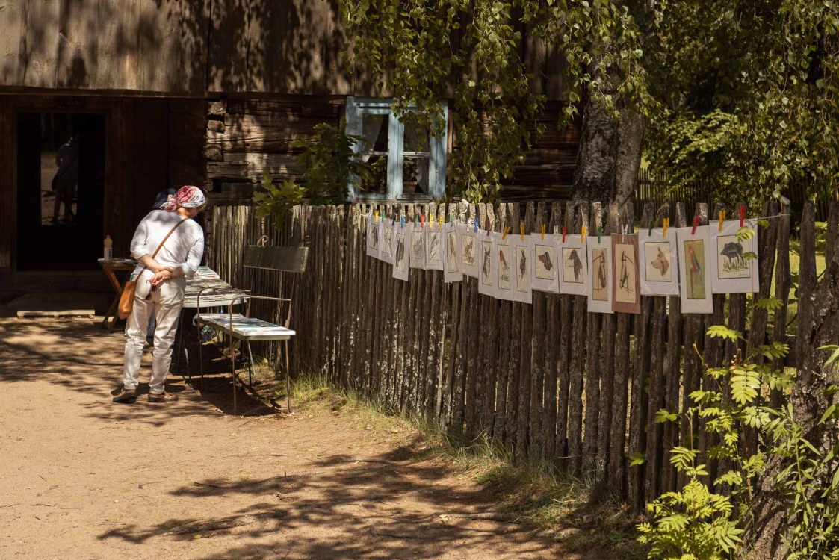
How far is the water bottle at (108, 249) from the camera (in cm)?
1275.0
